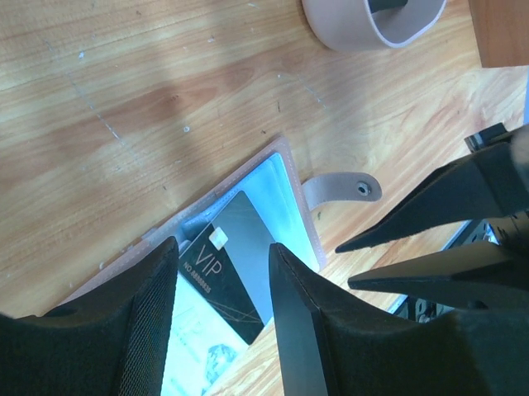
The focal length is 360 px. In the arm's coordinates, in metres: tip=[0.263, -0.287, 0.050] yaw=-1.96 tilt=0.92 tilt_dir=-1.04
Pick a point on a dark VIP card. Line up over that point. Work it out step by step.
Dark VIP card: pixel (206, 267)
Going straight down, the gripper lands at: (178, 226)
Offset right in the picture: about 0.013 m
Offset up in the picture: about -0.023 m
Picture right, in the arm's axes = (cos(yaw), sin(yaw)) = (cos(-1.96), sin(-1.96)) = (-0.379, -0.925)
Picture up, in the arm's axes = (-sin(yaw), cos(yaw)) = (0.925, -0.379)
Move = offset right * picture right + offset up * picture up = 0.013 * (-0.379, -0.925) + (-0.023) * (0.925, -0.379) = (-0.026, -0.003) m
Target = tip + move = (0.263, -0.287) + (-0.026, -0.003) = (0.237, -0.290) m
Length of the move = sqrt((-0.026)^2 + (-0.003)^2) = 0.026 m
Already lined up (within 0.02 m)? 0.026 >= 0.02, so no
